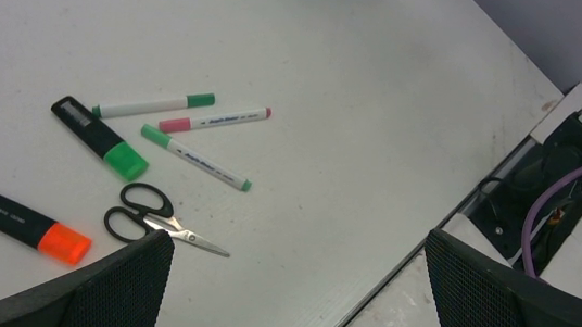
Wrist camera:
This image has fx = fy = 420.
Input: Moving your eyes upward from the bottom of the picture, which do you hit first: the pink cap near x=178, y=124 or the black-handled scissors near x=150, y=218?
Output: the black-handled scissors
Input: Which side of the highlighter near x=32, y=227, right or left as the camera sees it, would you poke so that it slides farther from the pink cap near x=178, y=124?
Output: right
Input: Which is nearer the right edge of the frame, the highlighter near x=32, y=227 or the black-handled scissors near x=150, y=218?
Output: the black-handled scissors
